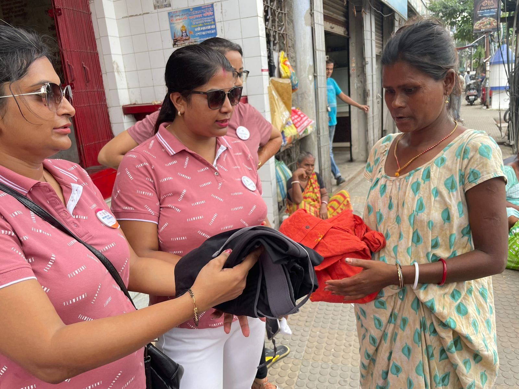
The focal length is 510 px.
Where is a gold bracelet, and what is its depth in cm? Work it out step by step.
Position in the image: (195, 307)
Edge pixels: (190, 288), (198, 325)
Span in the image = sqrt((198 - 190)^2 + (325 - 288)^2) = 38 px
True span ≈ 7.8 cm
Distance = focal length * true span / span in the image = 510 * 7.8 / 38 = 104.7 cm
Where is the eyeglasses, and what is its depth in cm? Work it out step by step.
Position in the image: (220, 97)
Edge pixels: (191, 93), (241, 95)
Span in the image = sqrt((241 - 191)^2 + (95 - 93)^2) = 50 px
True span ≈ 13.6 cm
Distance = focal length * true span / span in the image = 510 * 13.6 / 50 = 138.7 cm
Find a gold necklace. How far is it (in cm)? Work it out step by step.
Position in the image: (421, 154)
Edge pixels: (396, 163), (457, 127)
Span in the image = sqrt((457 - 396)^2 + (163 - 127)^2) = 71 px
True span ≈ 18.0 cm
Distance = focal length * true span / span in the image = 510 * 18.0 / 71 = 129.3 cm
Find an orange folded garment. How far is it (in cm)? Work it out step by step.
Position in the image: (334, 246)
Edge pixels: (298, 210), (377, 294)
Span in the image = sqrt((377 - 298)^2 + (294 - 210)^2) = 115 px
True span ≈ 29.0 cm
Distance = focal length * true span / span in the image = 510 * 29.0 / 115 = 128.6 cm
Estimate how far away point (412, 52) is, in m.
1.211
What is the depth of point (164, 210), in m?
1.350
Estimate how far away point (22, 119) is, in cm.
102.7
